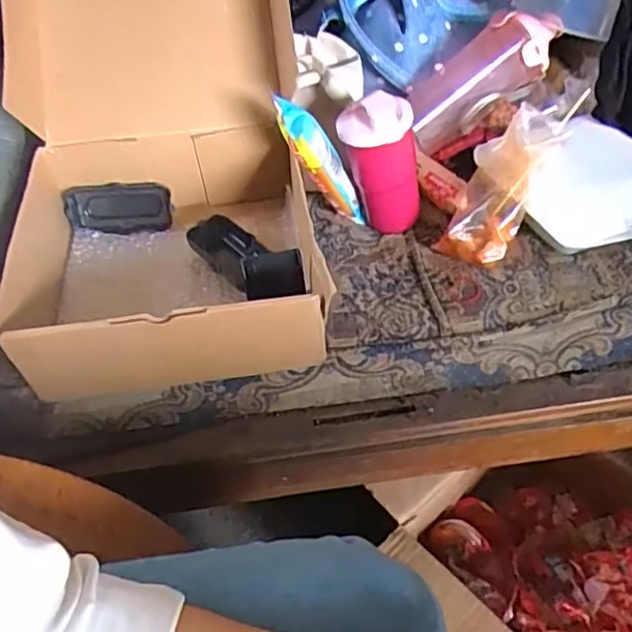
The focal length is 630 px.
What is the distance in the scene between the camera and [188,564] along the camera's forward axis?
390mm

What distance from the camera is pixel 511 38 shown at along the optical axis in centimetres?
72.5

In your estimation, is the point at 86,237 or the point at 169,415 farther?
the point at 86,237

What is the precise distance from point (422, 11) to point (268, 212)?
0.324 meters

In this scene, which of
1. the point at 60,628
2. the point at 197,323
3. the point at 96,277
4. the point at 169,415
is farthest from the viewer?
the point at 96,277

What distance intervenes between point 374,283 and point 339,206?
108mm

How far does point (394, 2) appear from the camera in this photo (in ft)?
2.618

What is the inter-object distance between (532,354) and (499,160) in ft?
0.678

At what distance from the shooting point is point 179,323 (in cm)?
50.0

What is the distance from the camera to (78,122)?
1209mm

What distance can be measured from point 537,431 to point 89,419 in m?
0.429

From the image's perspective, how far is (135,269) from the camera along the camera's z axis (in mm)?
659

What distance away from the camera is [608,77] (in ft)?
2.271

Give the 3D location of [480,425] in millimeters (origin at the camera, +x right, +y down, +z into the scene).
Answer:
(157, 104, 603)

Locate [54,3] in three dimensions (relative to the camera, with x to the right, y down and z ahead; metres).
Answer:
(-0.391, -0.467, 0.944)

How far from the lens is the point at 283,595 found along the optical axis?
0.360 meters

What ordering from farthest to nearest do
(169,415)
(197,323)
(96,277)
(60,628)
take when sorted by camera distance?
(96,277)
(169,415)
(197,323)
(60,628)

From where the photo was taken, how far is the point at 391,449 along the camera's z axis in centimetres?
61.0

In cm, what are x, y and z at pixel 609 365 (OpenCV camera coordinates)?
(28.3, 4.7, 61.0)

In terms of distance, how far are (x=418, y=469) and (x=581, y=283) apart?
0.805ft

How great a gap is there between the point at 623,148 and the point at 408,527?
464mm

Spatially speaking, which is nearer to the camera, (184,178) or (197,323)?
(197,323)

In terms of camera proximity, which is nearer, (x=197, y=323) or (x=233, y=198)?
(x=197, y=323)
